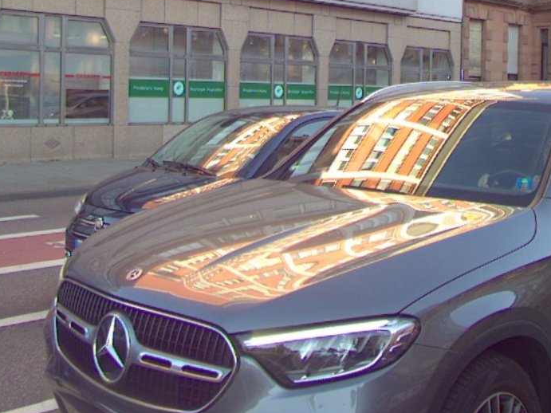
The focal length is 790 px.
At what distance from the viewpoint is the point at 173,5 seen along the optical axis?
59.5 feet

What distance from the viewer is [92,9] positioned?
1664cm

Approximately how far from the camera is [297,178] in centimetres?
393

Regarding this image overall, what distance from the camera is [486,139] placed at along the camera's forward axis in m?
4.50

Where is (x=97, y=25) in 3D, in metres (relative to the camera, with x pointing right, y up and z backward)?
(-3.91, 3.81, -16.86)

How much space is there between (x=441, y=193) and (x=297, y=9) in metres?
17.2

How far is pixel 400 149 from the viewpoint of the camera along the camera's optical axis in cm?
486

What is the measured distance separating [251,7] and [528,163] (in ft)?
56.2

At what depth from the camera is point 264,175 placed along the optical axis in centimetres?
410

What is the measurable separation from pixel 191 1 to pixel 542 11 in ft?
55.8

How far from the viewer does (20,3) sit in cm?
1542

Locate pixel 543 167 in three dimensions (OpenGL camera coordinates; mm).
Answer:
(1128, 169, -3437)

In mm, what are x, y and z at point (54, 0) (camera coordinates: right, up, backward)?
(-4631, 4130, -15961)

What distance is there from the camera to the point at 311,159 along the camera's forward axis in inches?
167

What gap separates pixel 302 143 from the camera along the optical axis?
13.8 feet

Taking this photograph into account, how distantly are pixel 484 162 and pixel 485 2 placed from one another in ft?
81.0

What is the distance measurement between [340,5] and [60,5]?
901cm

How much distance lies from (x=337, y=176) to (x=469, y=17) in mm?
25001
